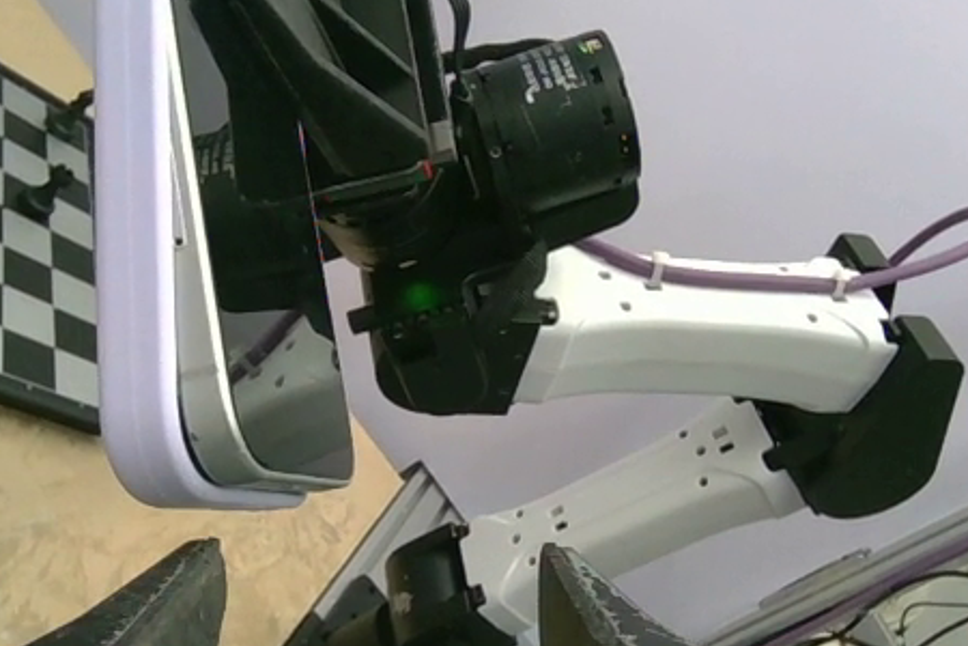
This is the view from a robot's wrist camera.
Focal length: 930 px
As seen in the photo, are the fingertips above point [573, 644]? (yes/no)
yes
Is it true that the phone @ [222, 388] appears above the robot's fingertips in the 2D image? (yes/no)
yes
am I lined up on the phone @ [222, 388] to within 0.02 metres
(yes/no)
no
